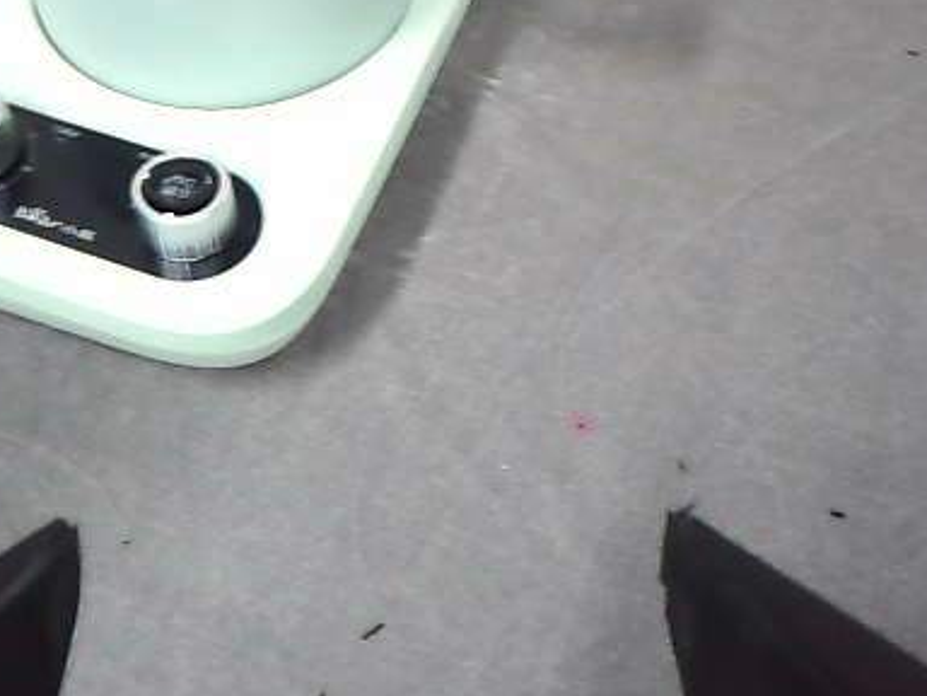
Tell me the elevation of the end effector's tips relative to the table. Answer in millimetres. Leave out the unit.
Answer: 231
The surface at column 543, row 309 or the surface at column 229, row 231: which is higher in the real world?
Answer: surface at column 229, row 231
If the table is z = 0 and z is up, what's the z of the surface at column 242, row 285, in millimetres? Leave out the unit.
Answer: 53
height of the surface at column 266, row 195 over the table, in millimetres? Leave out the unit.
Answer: 53
